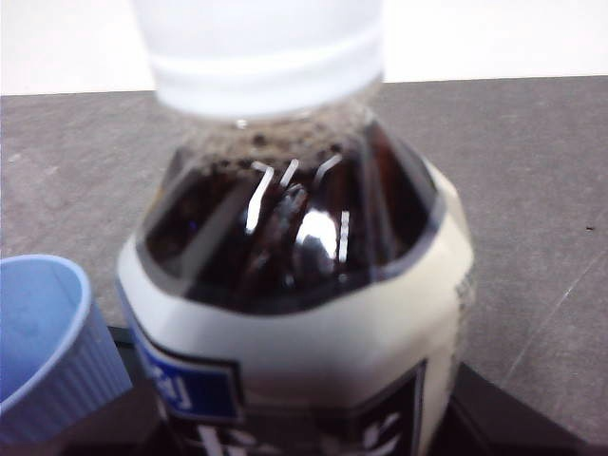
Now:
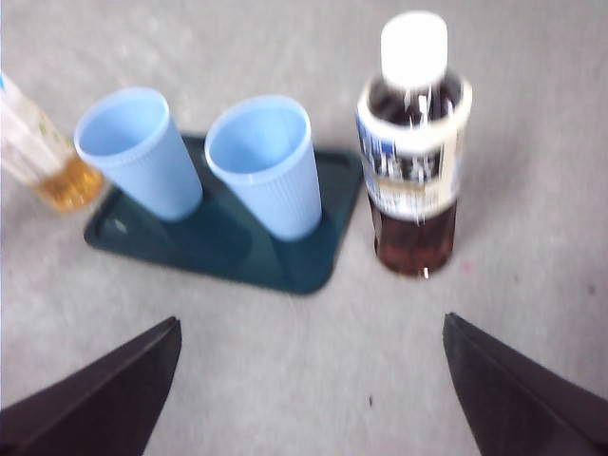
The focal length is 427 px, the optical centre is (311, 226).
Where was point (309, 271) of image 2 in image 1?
out of view
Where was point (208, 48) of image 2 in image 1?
[69, 191]
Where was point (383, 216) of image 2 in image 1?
out of view
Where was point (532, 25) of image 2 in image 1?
[488, 173]
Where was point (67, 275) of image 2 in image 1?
out of view
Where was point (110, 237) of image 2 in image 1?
out of view
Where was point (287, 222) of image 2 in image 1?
out of view
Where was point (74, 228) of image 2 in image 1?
out of view
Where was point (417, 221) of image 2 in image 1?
out of view
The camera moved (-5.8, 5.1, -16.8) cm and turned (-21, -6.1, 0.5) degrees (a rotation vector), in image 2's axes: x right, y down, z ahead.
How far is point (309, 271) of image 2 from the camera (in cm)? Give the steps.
In image 1: out of view, so can't triangulate
Depth ≈ 37.4 cm
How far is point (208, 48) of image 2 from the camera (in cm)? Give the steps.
In image 1: (69, 191)
Lens distortion: small
Without the rotation = (69, 191) rotated by (21, 6.1, -0.5) degrees = (105, 30)
Disparity in x = 105 − 208 = -103 px
Pixels from centre = 105 − 311 = -206 px
Depth = (focal length × move right − pixels from centre × move ahead) / disparity = (427 × (-5.8) − (-206) × (-16.8)) / (-103) = (-2476.6 − 3460.8) / (-103) = -5937.4 / (-103) = 57.6 cm
